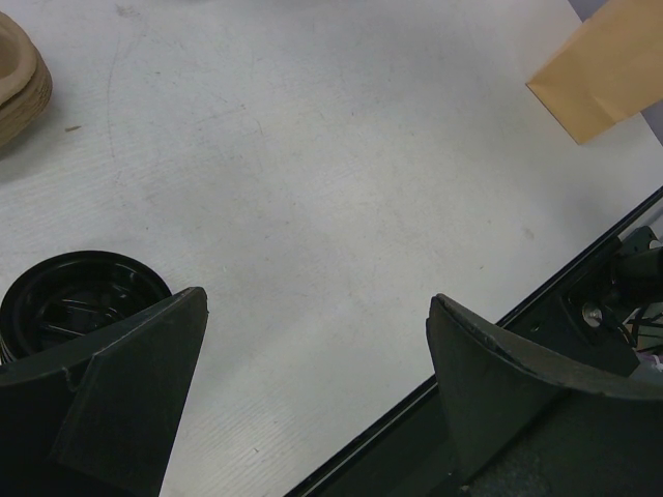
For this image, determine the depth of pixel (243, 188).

about 37.1 centimeters

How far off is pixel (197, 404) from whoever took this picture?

about 31.6 centimeters

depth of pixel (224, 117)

about 38.1 centimeters

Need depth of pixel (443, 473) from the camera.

about 37.2 centimeters

